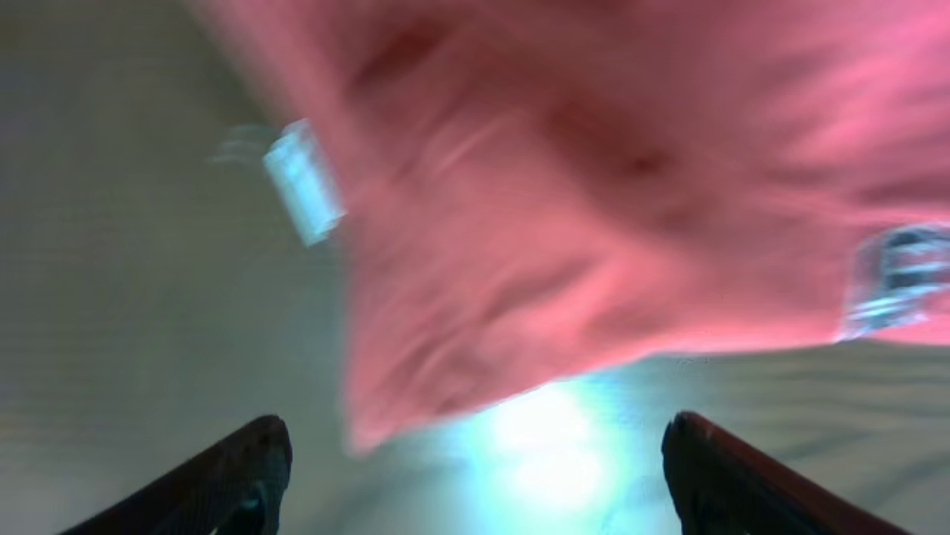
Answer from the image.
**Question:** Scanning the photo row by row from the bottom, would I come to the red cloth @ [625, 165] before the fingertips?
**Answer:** No.

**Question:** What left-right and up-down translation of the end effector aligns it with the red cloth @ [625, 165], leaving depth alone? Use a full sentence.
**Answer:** Pointing the fingers straight at the red cloth calls for a shift of 46mm to the right and 35mm up.

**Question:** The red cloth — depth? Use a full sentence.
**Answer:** The camera is separated from the red cloth by 150mm.

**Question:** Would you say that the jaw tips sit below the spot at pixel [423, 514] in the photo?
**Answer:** No.

